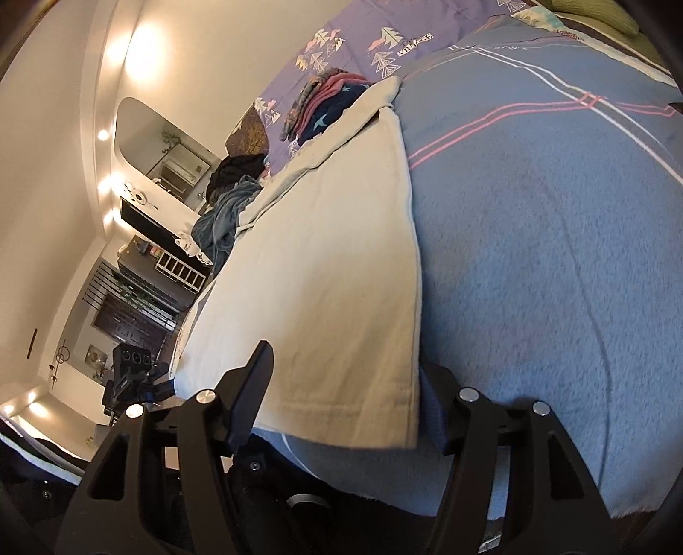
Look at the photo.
Along the camera's viewing axis, the surface at column 250, row 332 is 23 cm out.
A string stretched from the blue blanket at pixel column 533, row 264 to the surface at column 146, row 210 would measure 408 cm.
Measured in 3D, the distance from the surface at column 487, row 291 to the surface at column 317, row 65 is 143 cm.
The z-distance from the camera to the blue blanket at pixel column 533, row 264 is 8 cm.
The estimated distance from the surface at column 168, row 167 to the surface at column 250, row 332 is 452 cm.
The surface at column 146, row 210 sits 290 cm from the camera.
Of the surface at column 416, row 282 and the surface at column 487, row 291, nearest the camera position is the surface at column 487, row 291.
The depth of the surface at column 168, row 167 is 335 cm.
